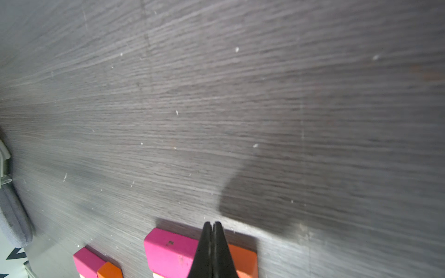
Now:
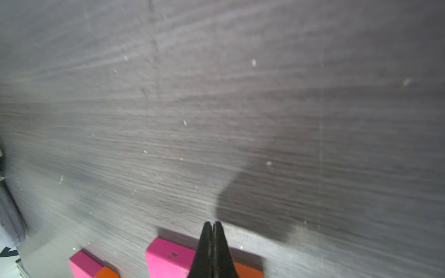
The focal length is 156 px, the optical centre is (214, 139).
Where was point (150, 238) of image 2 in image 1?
[148, 230]
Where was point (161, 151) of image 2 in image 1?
[156, 141]
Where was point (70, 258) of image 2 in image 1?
[74, 255]
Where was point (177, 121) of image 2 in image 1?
[170, 111]
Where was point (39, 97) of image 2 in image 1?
[43, 98]
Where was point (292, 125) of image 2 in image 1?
[275, 106]
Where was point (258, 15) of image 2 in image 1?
[239, 4]
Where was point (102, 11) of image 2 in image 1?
[99, 12]
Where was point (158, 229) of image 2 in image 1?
[156, 219]
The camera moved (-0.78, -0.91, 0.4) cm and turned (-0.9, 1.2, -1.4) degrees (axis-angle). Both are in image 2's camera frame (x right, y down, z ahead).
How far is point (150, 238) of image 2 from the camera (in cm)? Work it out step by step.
Same point in image 1: (148, 230)
Lens distortion: small, but non-square pixels can throw off triangulation
Depth ≈ 14.2 cm
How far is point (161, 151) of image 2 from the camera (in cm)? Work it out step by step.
Same point in image 1: (156, 141)
Lens distortion: small
With the camera's turn undone = (156, 141) rotated by (0.9, -1.2, 1.4) degrees = (152, 137)
Parallax in y = 137 − 151 = -14 px
Pixels from centre = 137 − 139 = -2 px
Depth = (focal length × move down − pixels from centre × move ahead) / parallax = (156 × (-0.91) − (-2) × 0.4) / (-14) = (-141.96 − (-0.8)) / (-14) = -141.16 / (-14) = 10.1 cm
